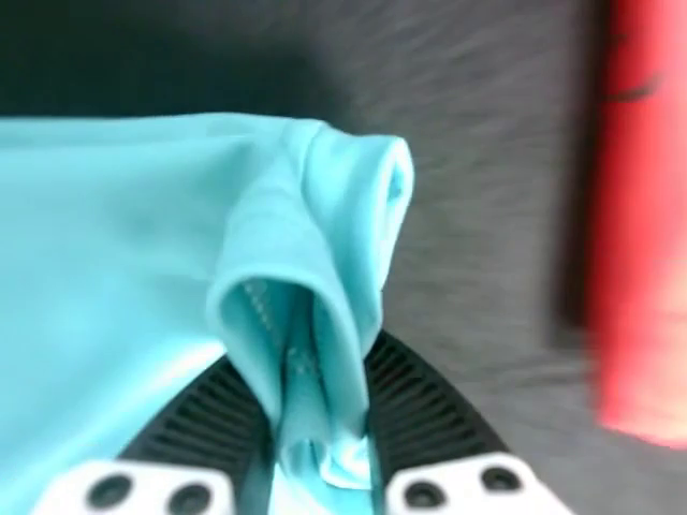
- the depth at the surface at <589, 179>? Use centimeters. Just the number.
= 13.3
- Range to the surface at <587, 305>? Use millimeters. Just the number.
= 148
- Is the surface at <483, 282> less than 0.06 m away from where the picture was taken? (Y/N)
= N
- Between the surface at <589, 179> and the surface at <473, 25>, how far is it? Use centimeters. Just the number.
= 5.2
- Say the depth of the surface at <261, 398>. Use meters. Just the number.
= 0.099
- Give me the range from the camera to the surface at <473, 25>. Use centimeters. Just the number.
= 12.0
